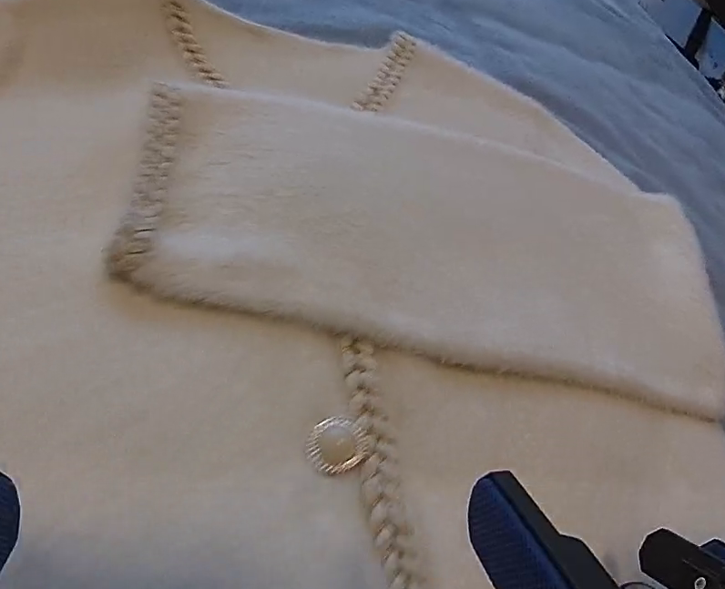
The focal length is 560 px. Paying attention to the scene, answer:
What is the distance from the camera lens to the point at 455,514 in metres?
0.21

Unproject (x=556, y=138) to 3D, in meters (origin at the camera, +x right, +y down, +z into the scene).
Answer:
(0.158, -0.122, 0.418)

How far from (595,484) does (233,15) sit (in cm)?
36.6

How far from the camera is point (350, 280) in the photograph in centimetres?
25.9

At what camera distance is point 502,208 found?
334mm

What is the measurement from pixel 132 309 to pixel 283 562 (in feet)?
0.39

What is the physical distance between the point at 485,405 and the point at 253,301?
113 mm

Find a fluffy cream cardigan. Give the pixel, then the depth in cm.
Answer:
(76, 360), 19.4 cm

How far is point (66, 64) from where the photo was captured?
0.956 feet

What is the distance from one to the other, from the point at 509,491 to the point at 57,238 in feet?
0.71

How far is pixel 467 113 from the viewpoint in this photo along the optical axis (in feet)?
1.29

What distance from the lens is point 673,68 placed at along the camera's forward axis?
69.0cm

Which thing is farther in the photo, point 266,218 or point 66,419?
point 266,218

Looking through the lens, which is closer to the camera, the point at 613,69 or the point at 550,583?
the point at 550,583

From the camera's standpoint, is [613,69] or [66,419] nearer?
[66,419]

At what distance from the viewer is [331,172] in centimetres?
29.9

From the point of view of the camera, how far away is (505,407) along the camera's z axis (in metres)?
0.25

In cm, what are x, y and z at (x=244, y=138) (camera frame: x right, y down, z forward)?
(-6.1, -8.5, 29.3)
